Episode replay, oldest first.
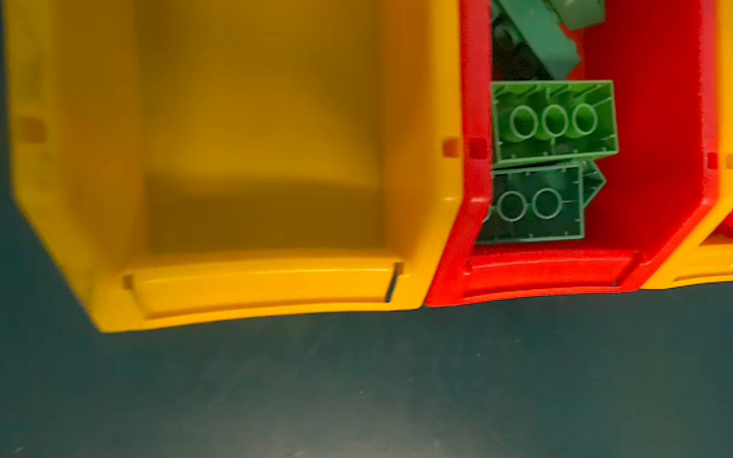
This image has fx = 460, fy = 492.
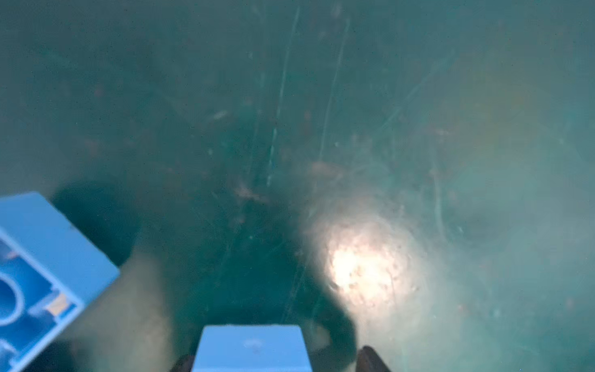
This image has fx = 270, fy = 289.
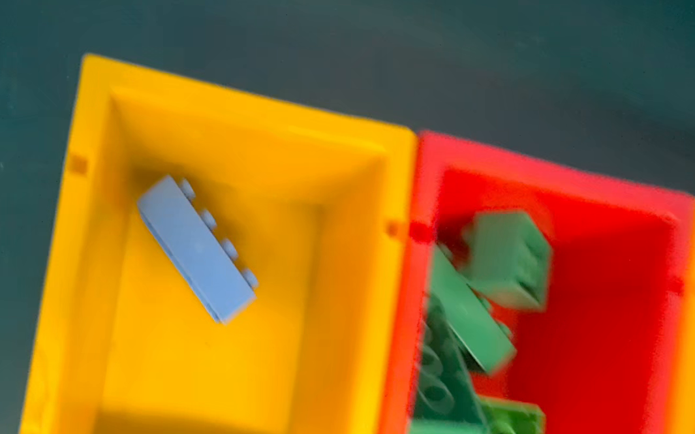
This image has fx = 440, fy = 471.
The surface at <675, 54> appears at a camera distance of 0.344m.
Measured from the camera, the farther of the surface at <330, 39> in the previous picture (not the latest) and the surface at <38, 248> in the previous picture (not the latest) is the surface at <330, 39> in the previous picture (not the latest).
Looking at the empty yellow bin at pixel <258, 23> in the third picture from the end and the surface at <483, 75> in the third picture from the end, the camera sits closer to the surface at <483, 75> in the third picture from the end.
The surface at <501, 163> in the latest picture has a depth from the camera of 0.197m.
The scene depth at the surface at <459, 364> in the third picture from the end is 0.237m.
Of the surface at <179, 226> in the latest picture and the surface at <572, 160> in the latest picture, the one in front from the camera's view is the surface at <179, 226> in the latest picture.
